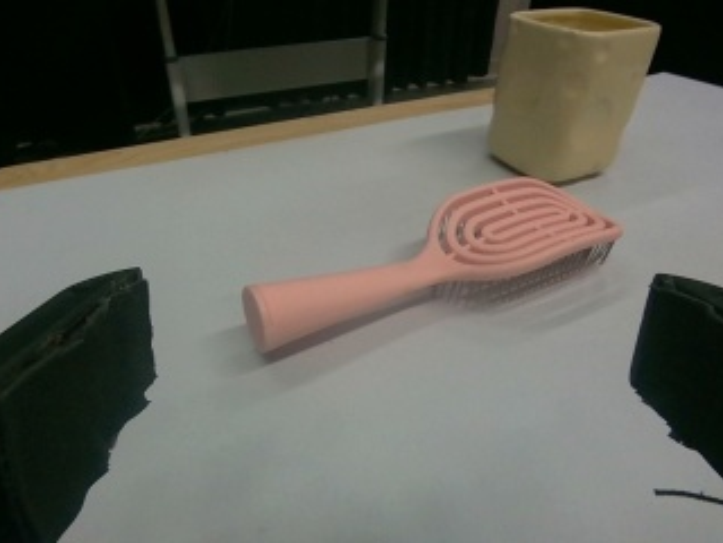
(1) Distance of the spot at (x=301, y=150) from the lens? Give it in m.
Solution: Approx. 0.429 metres.
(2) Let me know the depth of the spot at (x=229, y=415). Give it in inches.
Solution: Approx. 8.1 inches.
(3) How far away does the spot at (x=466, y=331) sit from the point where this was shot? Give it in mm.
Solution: Approx. 253 millimetres.
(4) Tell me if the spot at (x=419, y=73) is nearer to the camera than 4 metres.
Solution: Yep.
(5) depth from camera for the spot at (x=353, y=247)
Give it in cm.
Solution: Approx. 31.0 centimetres.
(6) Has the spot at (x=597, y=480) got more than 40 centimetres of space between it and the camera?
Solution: Nope.
